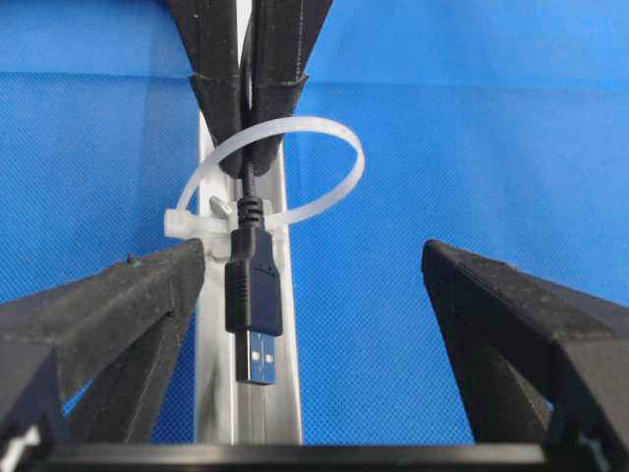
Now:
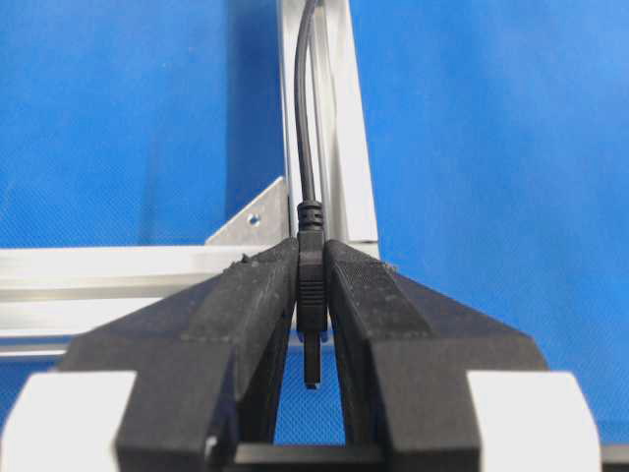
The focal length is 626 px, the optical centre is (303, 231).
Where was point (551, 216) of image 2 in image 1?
out of view
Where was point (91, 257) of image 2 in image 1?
out of view
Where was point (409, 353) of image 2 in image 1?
on the gripper
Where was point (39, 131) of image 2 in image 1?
out of view
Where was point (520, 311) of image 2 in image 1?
out of view
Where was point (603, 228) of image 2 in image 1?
out of view
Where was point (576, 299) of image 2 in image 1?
out of view
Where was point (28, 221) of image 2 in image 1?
out of view
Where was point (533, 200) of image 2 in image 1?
out of view
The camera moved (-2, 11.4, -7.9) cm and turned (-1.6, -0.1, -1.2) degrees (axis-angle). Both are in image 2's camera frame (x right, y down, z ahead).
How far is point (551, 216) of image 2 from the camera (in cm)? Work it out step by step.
In image 1: out of view, so can't triangulate
Depth by eye ≈ 25.5 cm
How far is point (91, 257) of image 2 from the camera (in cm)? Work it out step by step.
In image 1: out of view, so can't triangulate
Depth by eye ≈ 19.7 cm
